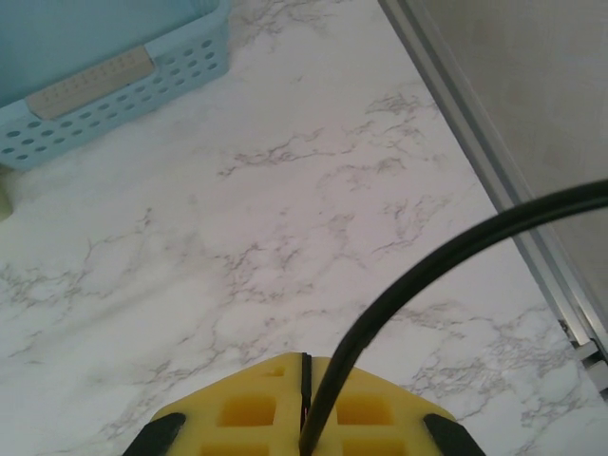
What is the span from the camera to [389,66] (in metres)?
0.338

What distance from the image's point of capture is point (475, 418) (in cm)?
29.8

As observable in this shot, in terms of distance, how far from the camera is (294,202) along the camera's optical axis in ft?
1.034

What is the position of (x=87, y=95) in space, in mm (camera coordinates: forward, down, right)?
(237, -86, -138)

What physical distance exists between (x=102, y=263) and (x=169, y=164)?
9.7 cm

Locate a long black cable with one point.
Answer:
(427, 261)

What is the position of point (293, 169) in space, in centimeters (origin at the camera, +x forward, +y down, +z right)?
(31.9, -5.2, -0.9)

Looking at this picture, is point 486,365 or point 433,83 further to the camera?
point 433,83

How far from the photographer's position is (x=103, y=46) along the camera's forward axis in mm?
322

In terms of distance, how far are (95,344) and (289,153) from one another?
8.59 inches

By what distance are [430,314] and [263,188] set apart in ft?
0.570

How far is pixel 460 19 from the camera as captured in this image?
1.123 feet

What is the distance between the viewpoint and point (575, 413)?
302mm

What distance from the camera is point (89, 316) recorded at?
294 mm

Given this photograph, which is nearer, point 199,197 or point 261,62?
point 199,197

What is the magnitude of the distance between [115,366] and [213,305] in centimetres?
8.8

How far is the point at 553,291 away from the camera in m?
0.319
